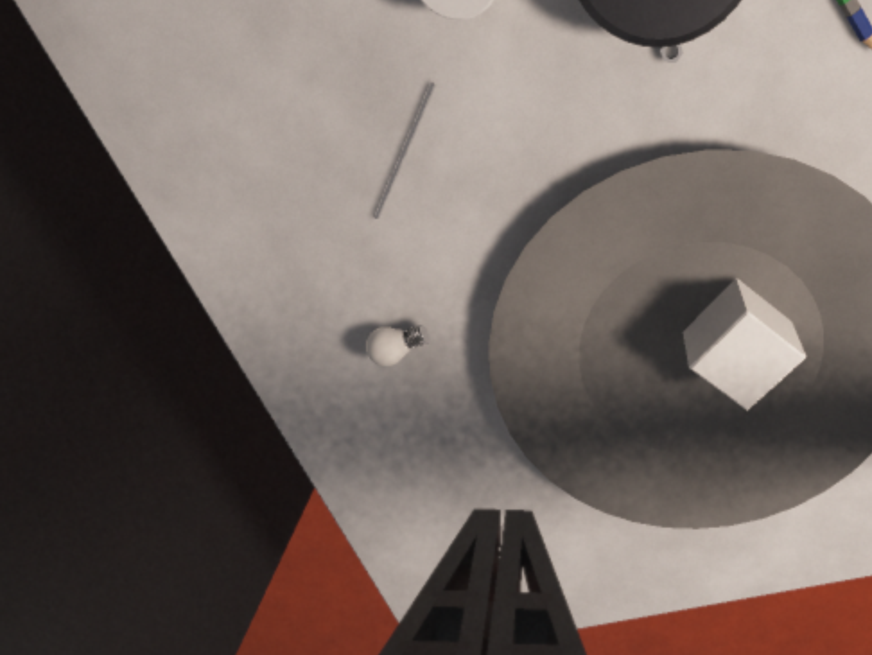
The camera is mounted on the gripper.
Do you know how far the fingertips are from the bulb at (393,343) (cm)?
About 33.7 cm
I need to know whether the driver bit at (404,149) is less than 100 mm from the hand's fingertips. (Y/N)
N
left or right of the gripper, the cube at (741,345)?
Right
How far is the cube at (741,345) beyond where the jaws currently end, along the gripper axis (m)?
About 0.265 m
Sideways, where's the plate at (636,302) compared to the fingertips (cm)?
Right by 5.1 cm
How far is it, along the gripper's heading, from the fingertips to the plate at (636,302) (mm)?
About 310 mm
